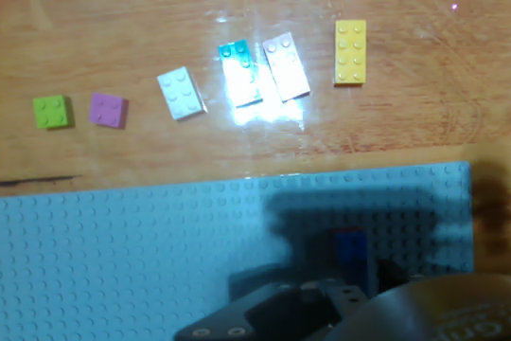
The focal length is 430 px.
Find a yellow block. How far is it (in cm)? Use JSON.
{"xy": [350, 28], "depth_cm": 22.7}
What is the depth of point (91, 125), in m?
0.24
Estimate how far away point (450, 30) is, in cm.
23.7
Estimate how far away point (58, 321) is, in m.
0.24
